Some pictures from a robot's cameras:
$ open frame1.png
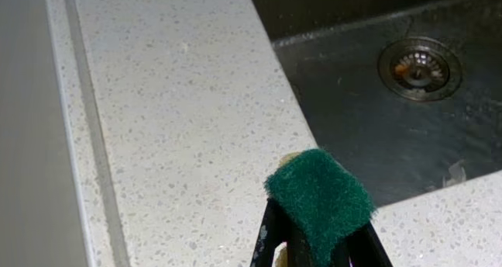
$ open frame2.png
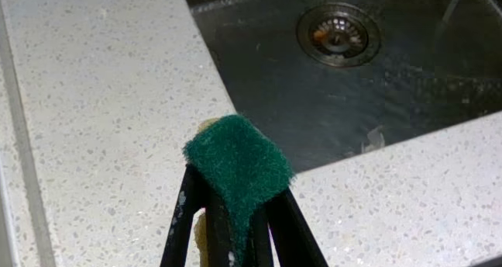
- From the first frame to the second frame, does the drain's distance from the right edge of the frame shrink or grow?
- Grow
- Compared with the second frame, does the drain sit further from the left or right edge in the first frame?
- Left
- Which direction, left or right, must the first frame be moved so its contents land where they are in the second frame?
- Left
